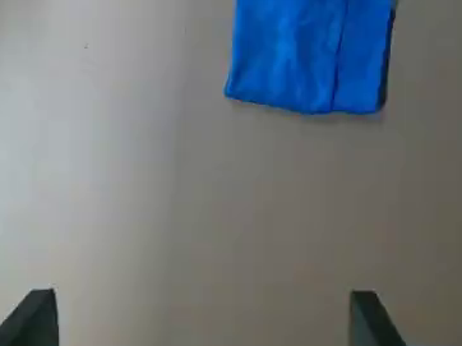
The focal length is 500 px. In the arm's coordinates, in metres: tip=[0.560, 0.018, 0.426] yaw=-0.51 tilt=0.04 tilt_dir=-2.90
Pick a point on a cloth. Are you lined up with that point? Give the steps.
Cloth: at (309, 44)
Spot straight below the gripper: (238, 117)
Gap right in the picture ≈ 0.081 m
Gap up in the picture ≈ 0.083 m
Picture right, in the arm's axes = (cos(yaw), sin(yaw)) = (cos(-0.51), sin(-0.51)) = (0.873, -0.488)
Picture up, in the arm's axes = (-sin(yaw), cos(yaw)) = (0.488, 0.873)
Move = gap right · picture right + gap up · picture up = 0.081 · (0.873, -0.488) + 0.083 · (0.488, 0.873) = (0.111, 0.033) m
Goal = tip + move = (0.560, 0.018) + (0.111, 0.033) = (0.671, 0.051) m
Distance to move = √(0.111² + 0.033²) = 0.116 m
Lined up (within 0.02 m)? 0.116 ≥ 0.02, so no
